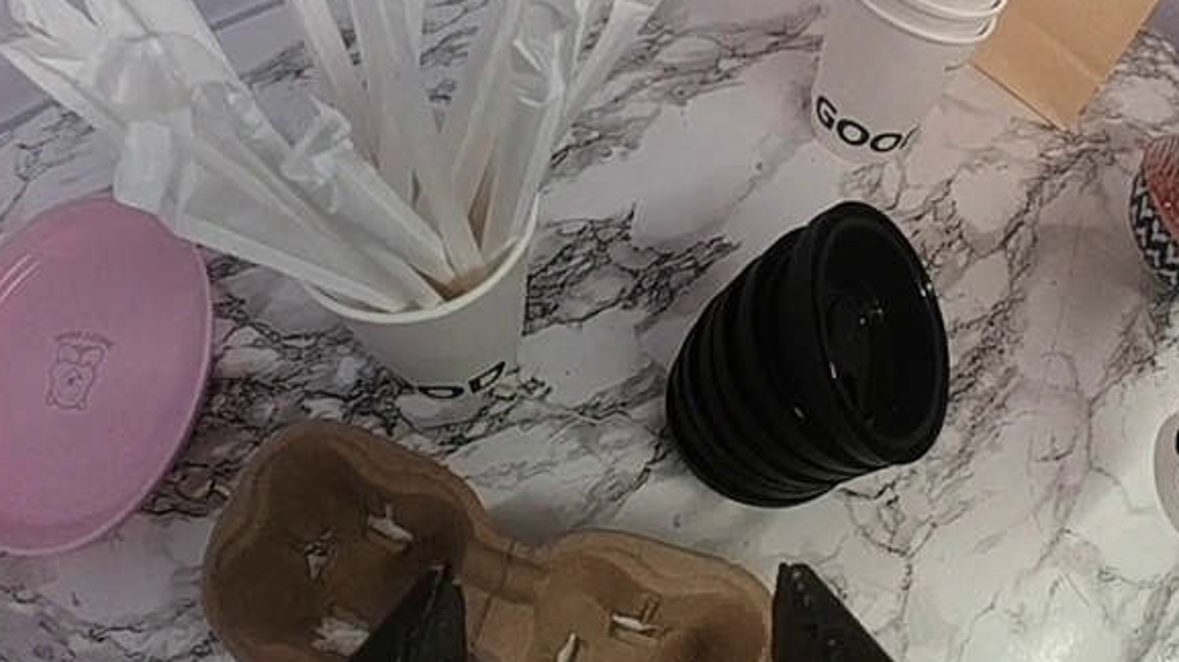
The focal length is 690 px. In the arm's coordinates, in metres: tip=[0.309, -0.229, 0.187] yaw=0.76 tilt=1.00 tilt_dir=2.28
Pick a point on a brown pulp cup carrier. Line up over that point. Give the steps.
Brown pulp cup carrier: pixel (595, 624)
Going straight down, the gripper lands at: (588, 623)
Gap right in the picture ~ 0.004 m
Gap up in the picture ~ -0.001 m
Picture right, in the arm's axes = (cos(yaw), sin(yaw)) = (cos(0.76), sin(0.76)) = (0.725, 0.689)
Picture up, in the arm's axes = (-sin(yaw), cos(yaw)) = (-0.689, 0.725)
Move = gap right * picture right + gap up * picture up = 0.004 * (0.725, 0.689) + (-0.001) * (-0.689, 0.725) = (0.004, 0.002) m
New position = tip + move = (0.309, -0.229) + (0.004, 0.002) = (0.313, -0.227) m
Length of the move = sqrt(0.004**2 + 0.002**2) = 0.004 m
Lined up to begin with (within 0.02 m)? 0.004 < 0.02, so yes
